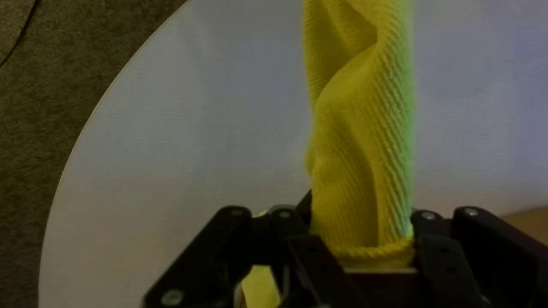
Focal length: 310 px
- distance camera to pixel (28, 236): 1.384 m
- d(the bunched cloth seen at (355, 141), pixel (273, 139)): 0.288 m
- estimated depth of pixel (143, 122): 0.424 m
